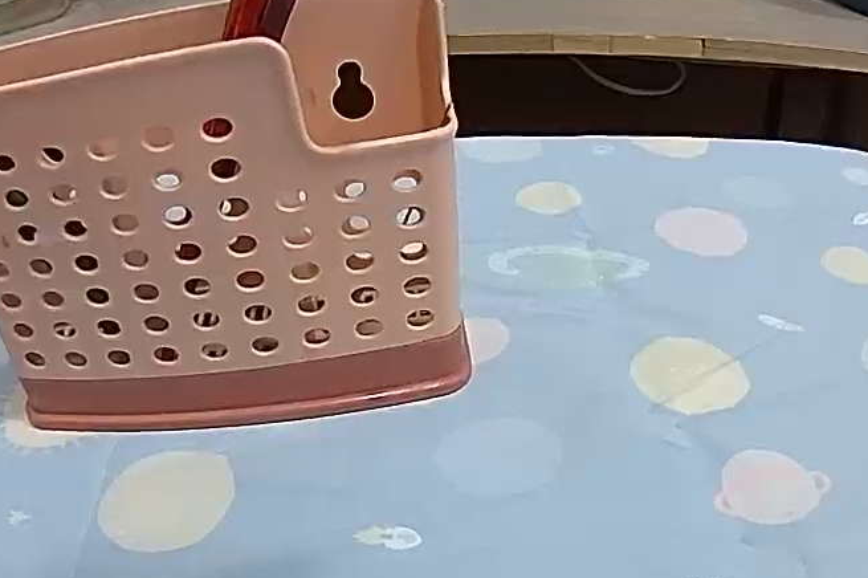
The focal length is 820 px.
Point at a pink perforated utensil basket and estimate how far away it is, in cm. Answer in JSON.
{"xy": [202, 227], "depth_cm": 26.9}
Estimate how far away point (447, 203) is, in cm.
27.4
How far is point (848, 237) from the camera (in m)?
0.365
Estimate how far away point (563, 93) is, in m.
0.670
